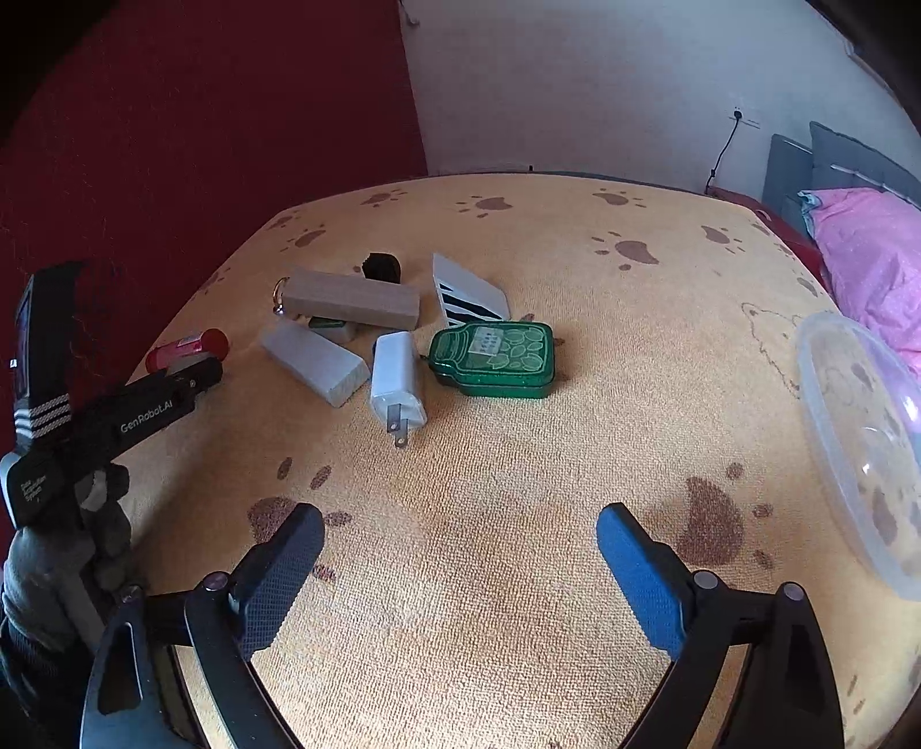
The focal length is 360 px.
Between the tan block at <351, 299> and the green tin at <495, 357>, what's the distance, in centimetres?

10.1 centimetres

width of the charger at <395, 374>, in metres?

0.023 metres

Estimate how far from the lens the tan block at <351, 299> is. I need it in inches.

8.2 inches

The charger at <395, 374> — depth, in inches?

6.5 inches

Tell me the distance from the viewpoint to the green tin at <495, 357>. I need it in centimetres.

17.9 centimetres

